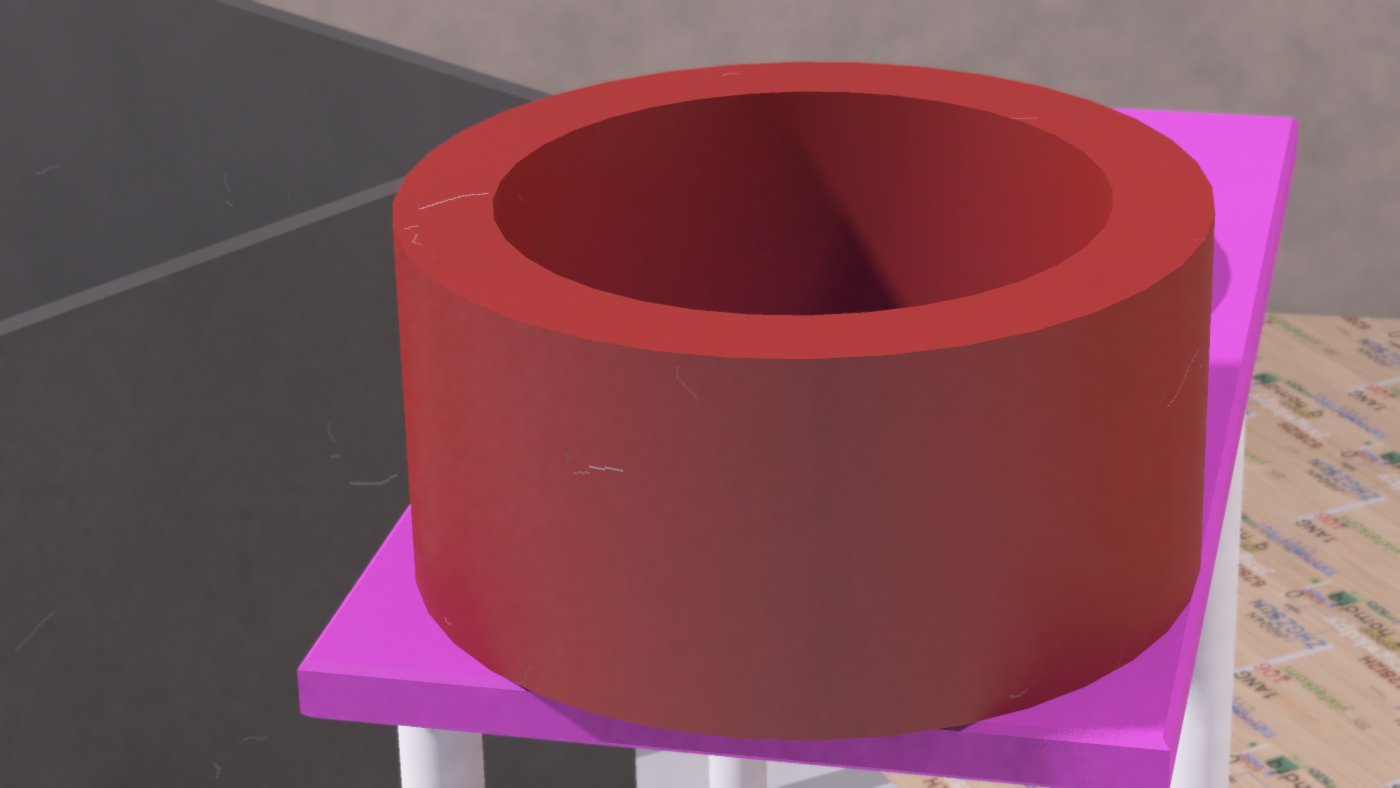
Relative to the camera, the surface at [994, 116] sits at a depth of 45 centimetres.
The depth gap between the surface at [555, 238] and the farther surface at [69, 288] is 51 centimetres.
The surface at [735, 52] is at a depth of 321 centimetres.
